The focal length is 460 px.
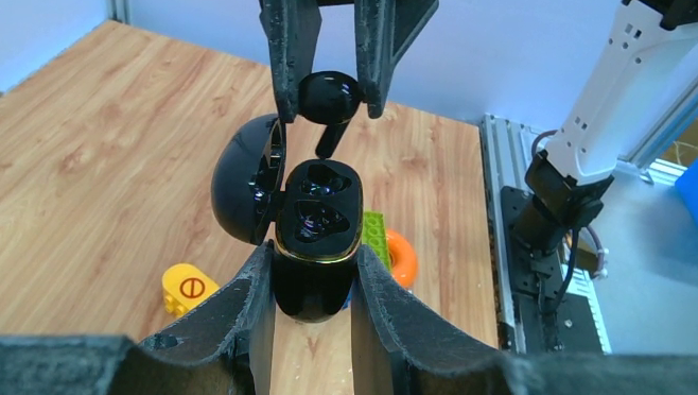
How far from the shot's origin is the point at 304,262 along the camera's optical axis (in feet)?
0.366

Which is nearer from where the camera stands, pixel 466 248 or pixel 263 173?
pixel 263 173

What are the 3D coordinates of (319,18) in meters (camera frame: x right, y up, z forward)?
(-0.012, 0.071, 0.182)

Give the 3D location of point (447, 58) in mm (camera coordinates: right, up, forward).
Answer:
(172, 246, 825)

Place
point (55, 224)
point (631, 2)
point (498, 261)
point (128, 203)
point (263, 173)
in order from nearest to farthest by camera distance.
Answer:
point (263, 173) → point (631, 2) → point (55, 224) → point (128, 203) → point (498, 261)

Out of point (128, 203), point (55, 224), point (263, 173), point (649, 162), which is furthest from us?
point (649, 162)

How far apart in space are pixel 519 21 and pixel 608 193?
32.4 centimetres

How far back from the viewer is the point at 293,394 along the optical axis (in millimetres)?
427

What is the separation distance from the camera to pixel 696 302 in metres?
0.659

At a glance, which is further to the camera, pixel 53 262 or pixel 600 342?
pixel 600 342

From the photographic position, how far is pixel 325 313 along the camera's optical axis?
12.8cm

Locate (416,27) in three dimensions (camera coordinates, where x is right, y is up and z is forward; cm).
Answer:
(2.3, 6.0, 16.3)

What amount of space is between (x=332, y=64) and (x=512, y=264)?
0.477 m

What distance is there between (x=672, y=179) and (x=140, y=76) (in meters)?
0.954

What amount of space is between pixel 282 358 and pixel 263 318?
14.85 inches

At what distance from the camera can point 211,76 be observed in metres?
0.761

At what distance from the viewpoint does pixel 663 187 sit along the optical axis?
854 millimetres

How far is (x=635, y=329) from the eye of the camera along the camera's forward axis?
1.948 ft

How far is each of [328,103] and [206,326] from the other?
72 millimetres

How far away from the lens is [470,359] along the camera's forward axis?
0.221 ft

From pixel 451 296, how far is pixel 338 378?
181 mm

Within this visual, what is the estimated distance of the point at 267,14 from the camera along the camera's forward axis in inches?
4.99

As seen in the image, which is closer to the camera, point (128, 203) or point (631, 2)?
point (631, 2)
